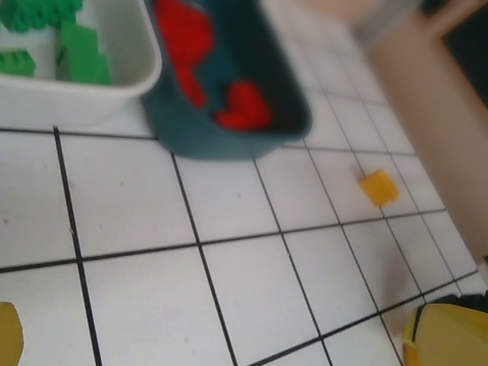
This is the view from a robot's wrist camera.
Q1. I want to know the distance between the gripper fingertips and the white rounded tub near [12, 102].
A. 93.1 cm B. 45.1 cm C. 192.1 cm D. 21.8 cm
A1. D.

